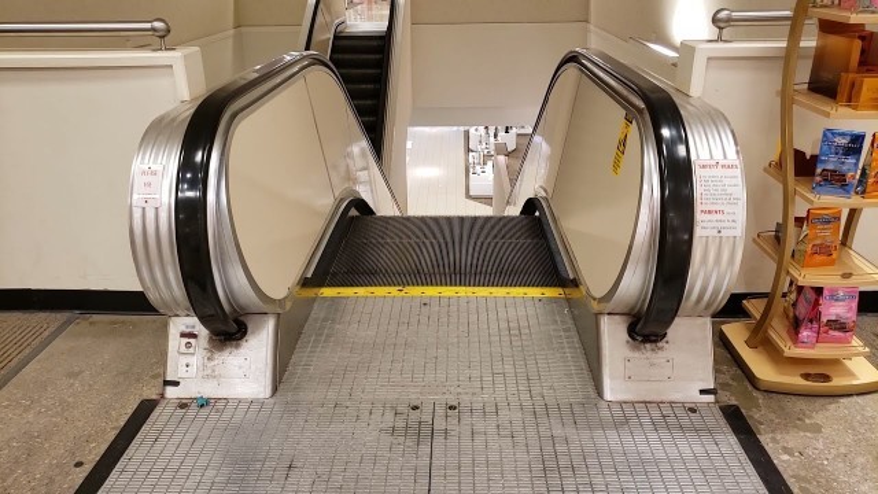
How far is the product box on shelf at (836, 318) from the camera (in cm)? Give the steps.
Edges: (840, 287), (836, 343)
Physical size ≈ 22.8 cm
Apparent size = √((840 − 836)² + (343 − 287)²) = 56 px
Focal length ≈ 680 px
Distance = focal length × physical size / apparent size = 680 × 22.8 / 56 = 276.9 cm
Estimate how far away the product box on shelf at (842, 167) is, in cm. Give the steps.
Edges: (844, 129), (833, 196)
Physical size ≈ 25.6 cm
Apparent size = √((844 − 833)² + (196 − 129)²) = 68 px
Distance = focal length × physical size / apparent size = 680 × 25.6 / 68 = 256.0 cm
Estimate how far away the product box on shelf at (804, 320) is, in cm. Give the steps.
Edges: (806, 286), (803, 346)
Physical size ≈ 24.6 cm
Apparent size = √((806 − 803)² + (346 − 286)²) = 60 px
Distance = focal length × physical size / apparent size = 680 × 24.6 / 60 = 278.8 cm
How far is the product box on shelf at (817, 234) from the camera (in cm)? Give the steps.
Edges: (816, 207), (816, 267)
Physical size ≈ 24.0 cm
Apparent size = 267 − 207 = 60 px
Distance = focal length × physical size / apparent size = 680 × 24.0 / 60 = 272.0 cm
